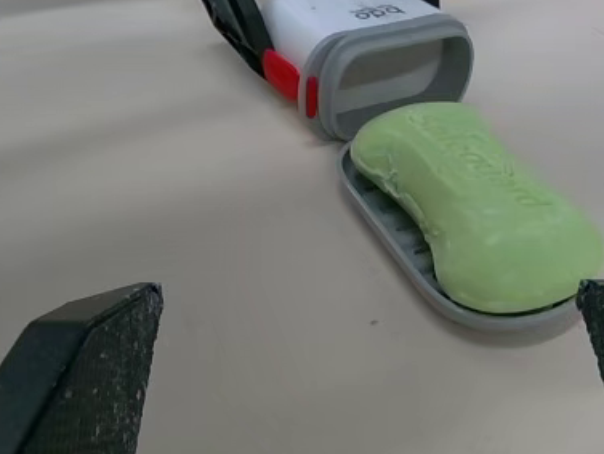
The grey tray @ (409, 271) and point (173, 97) sit about 5.3 in from each other.
The estimated distance from point (226, 90) to point (285, 223) is 3.4 in.
The vector from point (356, 210) to point (475, 122) has a length of 1.9 in.
In camera coordinates, the grey tray @ (409, 271) has a depth of 7.3 in.
From point (28, 425) to point (56, 395) it is 0.2 in.
Of the pair point (56, 395) and point (475, 122), the one farther out is point (475, 122).
Looking through the camera, point (226, 90) is about 10.6 in away.
The distance between the lens and point (285, 223) is 8.3 in.
